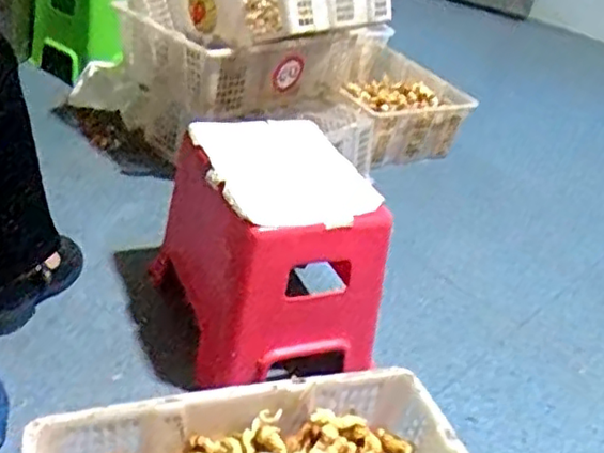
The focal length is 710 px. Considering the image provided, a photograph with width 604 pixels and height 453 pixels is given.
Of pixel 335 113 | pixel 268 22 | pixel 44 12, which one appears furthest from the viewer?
pixel 44 12

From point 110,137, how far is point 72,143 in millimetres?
91

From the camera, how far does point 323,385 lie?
0.861 meters

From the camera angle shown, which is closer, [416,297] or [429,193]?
[416,297]

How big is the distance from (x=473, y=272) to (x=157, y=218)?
619 mm

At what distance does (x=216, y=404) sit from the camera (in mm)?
829

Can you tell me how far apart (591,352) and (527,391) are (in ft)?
0.587

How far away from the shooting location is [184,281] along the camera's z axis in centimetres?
114.1

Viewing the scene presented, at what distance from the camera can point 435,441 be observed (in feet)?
2.759

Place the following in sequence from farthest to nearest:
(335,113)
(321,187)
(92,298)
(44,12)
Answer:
(44,12) → (335,113) → (92,298) → (321,187)

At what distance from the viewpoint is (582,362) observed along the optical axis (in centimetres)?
121.5

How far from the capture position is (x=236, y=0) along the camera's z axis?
1290 mm

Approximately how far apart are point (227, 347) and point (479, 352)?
17.83 inches

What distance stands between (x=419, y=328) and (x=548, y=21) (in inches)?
56.32

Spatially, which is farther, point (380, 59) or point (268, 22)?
point (380, 59)

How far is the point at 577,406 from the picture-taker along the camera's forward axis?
3.693 feet

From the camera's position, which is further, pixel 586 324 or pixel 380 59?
pixel 380 59

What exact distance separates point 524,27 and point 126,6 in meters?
1.447

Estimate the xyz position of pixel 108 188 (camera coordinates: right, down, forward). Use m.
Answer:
(-0.393, -0.077, 1.424)

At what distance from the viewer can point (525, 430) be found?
107.5 centimetres

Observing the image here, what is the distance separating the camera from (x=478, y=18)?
8.487 feet

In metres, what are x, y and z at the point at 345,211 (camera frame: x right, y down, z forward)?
(0.058, -0.021, 0.939)

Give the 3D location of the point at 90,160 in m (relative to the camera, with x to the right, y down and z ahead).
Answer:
(-0.445, -0.138, 1.473)
